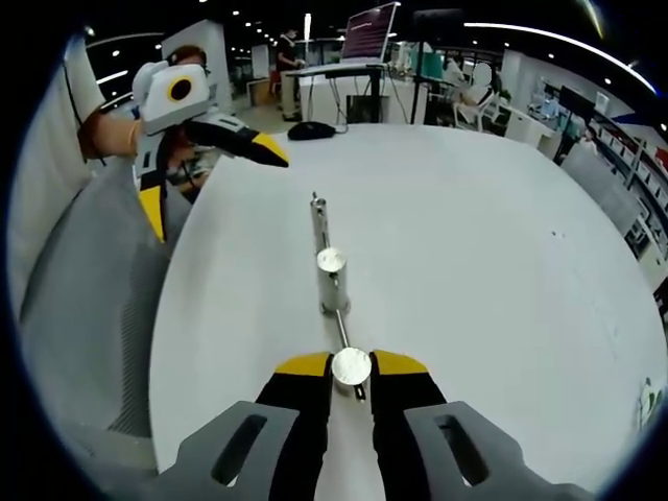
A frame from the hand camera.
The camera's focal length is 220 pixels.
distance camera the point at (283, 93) I'd say 2832 millimeters.
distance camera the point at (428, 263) I'd say 218 millimeters.
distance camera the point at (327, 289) I'd say 152 millimeters.
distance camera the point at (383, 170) I'd say 342 millimeters.
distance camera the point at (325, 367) I'd say 90 millimeters.
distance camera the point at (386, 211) I'd say 272 millimeters.
